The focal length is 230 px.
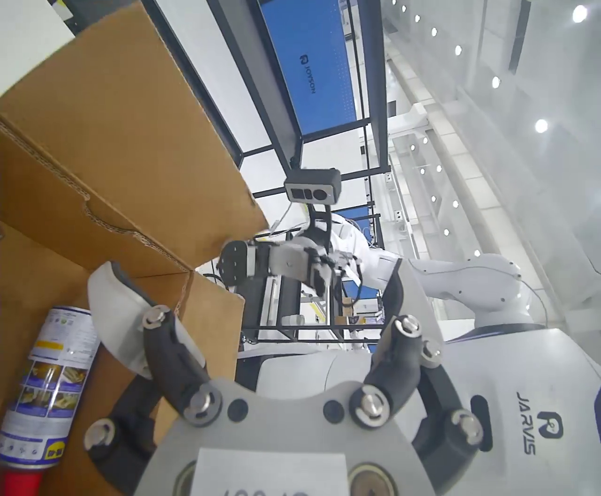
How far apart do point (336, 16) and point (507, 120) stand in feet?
11.20

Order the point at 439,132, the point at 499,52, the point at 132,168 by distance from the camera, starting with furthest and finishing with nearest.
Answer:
the point at 439,132, the point at 499,52, the point at 132,168

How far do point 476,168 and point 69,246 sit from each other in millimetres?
5728

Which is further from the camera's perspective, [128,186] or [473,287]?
[473,287]

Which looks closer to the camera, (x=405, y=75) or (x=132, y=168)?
(x=132, y=168)

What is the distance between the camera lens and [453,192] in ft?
14.88

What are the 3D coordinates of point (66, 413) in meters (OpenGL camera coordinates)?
(-0.228, -0.167, -0.208)

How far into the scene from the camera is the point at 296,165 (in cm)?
90.0

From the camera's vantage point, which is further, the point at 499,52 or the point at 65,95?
the point at 499,52

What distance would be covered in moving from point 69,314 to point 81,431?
127 mm

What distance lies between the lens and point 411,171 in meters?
5.24

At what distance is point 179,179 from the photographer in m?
0.21

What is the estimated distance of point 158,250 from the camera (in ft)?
0.84

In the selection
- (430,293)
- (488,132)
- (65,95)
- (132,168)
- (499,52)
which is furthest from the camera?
(488,132)

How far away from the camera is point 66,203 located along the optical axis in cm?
19.7

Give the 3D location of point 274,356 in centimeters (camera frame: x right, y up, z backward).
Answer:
(-3.4, -28.1, -60.4)

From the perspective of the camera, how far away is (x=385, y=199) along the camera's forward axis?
4992 millimetres

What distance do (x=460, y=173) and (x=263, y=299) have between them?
4.63 meters

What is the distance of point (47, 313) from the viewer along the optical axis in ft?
0.83

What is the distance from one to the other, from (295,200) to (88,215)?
22.8 centimetres

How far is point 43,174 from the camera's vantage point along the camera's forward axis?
0.17m

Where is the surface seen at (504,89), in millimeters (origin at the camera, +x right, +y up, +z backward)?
(3414, 2542, -3168)

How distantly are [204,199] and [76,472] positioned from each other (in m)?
0.31
